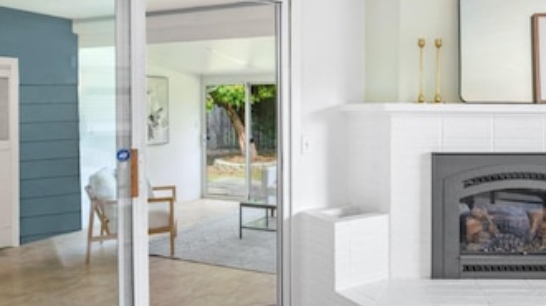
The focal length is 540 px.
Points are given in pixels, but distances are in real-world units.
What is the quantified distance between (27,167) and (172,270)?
2.17m

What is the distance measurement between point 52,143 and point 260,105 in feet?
16.4

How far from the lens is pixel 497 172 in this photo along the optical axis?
289cm

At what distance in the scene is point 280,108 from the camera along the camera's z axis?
10.3ft

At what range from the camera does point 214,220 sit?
6490 mm

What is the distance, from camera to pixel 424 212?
298cm

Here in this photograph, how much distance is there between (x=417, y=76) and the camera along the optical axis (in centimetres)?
304

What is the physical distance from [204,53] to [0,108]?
4224 mm

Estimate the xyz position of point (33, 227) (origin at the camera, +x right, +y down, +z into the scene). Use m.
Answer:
(-1.06, 0.33, 2.66)

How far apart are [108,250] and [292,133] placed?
44.3 inches

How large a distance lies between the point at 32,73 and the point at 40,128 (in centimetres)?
24

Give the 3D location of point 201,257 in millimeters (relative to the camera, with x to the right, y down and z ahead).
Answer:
(-604, 905, 4929)

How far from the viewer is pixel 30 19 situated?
8.34 ft

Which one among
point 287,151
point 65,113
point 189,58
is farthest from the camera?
point 189,58

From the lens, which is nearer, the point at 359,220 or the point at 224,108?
the point at 359,220

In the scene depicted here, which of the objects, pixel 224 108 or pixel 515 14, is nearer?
pixel 515 14

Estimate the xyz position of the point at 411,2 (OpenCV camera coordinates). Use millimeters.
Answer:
(791, -862, 3005)

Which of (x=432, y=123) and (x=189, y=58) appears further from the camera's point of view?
(x=189, y=58)

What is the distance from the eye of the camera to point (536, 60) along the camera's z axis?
2.85 metres

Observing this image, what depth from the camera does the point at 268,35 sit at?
5.20m

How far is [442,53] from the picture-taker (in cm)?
302

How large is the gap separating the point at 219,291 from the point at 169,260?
1048mm

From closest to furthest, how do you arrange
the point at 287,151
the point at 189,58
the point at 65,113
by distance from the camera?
the point at 65,113
the point at 287,151
the point at 189,58
